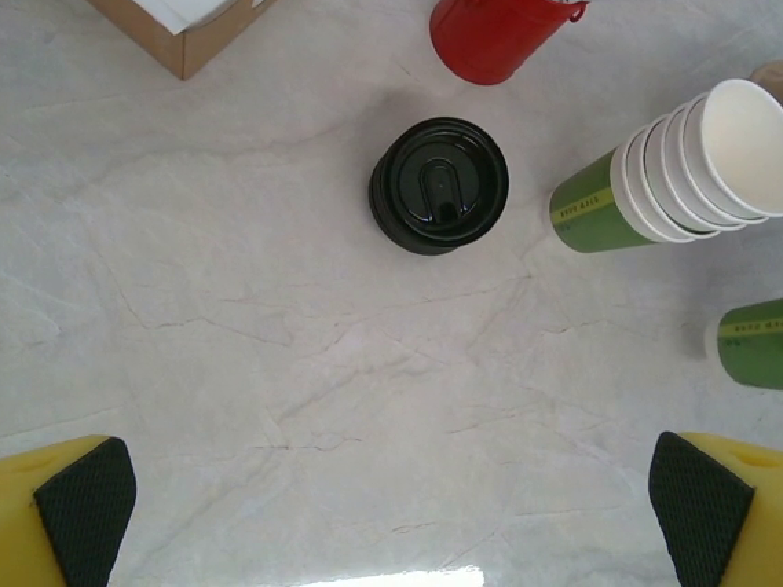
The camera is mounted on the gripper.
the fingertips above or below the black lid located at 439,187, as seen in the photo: Below.
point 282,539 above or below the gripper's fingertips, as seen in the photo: Below.
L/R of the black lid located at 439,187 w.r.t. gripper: Right.
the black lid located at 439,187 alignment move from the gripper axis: Right by 38 millimeters / down by 52 millimeters.
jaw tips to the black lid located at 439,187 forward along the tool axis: 302 millimeters.
